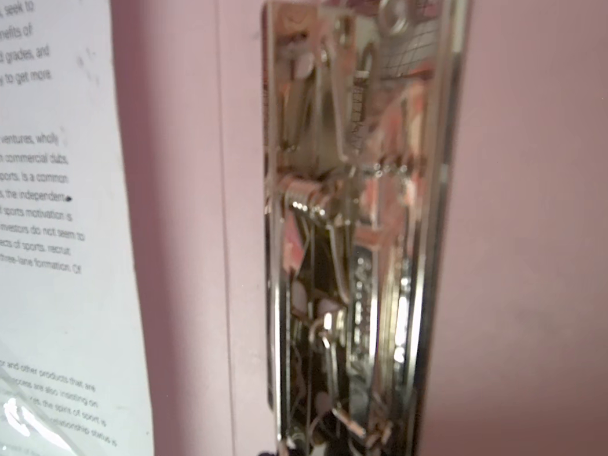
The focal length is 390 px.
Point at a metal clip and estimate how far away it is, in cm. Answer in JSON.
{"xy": [360, 56], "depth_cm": 6.2}
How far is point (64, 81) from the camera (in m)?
0.104
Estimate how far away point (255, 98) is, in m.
0.079
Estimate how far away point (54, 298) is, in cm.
12.8
